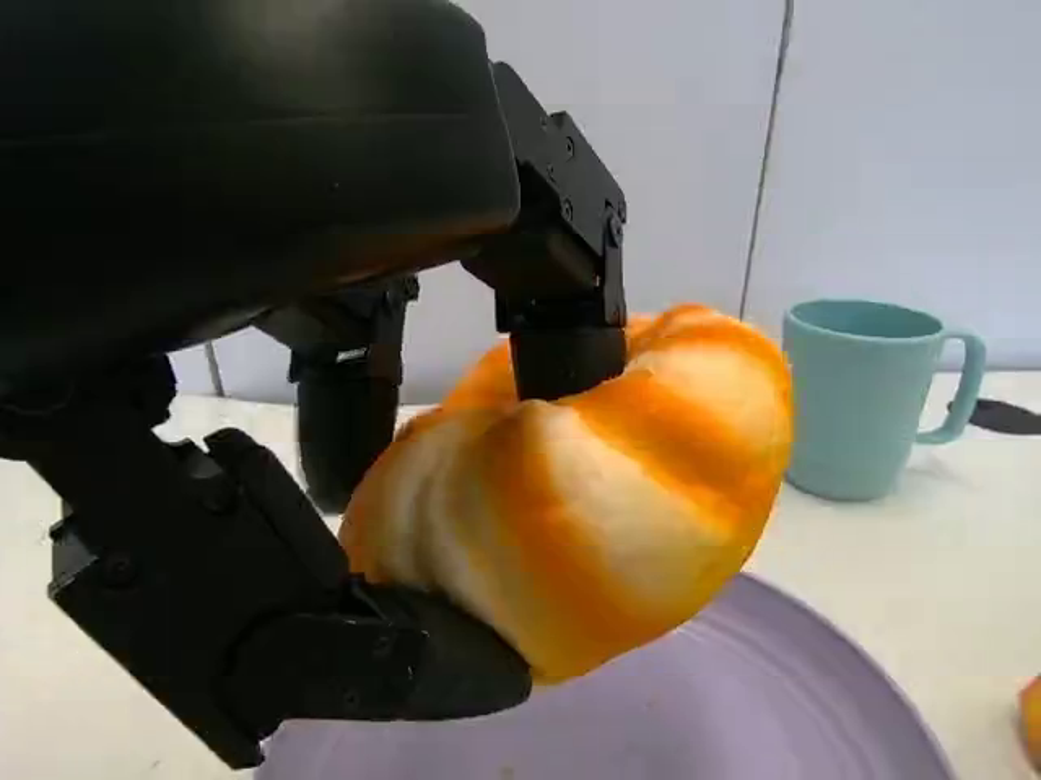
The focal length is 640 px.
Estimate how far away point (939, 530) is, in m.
0.34
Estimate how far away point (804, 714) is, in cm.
22.3
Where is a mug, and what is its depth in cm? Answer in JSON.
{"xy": [862, 398], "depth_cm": 33.4}
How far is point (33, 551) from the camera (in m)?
0.31
